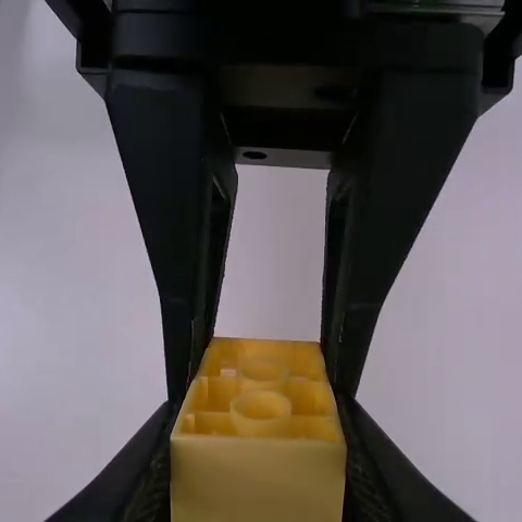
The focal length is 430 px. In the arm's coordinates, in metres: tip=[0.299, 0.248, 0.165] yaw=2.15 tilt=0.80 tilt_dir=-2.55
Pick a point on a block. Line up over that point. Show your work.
Block: at (258, 480)
Where the gripper would land: (260, 422)
Offset right in the picture ≈ 0.001 m
Offset up in the picture ≈ -0.010 m
Picture right, in the arm's axes = (cos(yaw), sin(yaw)) = (cos(2.15), sin(2.15)) = (-0.547, 0.837)
Picture up, in the arm's axes = (-sin(yaw), cos(yaw)) = (-0.837, -0.547)
Move = offset right × picture right + offset up × picture up = 0.001 × (-0.547, 0.837) + (-0.010) × (-0.837, -0.547) = (0.008, 0.006) m
Goal = tip + move = (0.299, 0.248) + (0.008, 0.006) = (0.307, 0.254) m
Length of the move = √(0.008² + 0.006²) = 0.010 m
Lined up to begin with (within 0.02 m)? 0.010 < 0.02, so yes
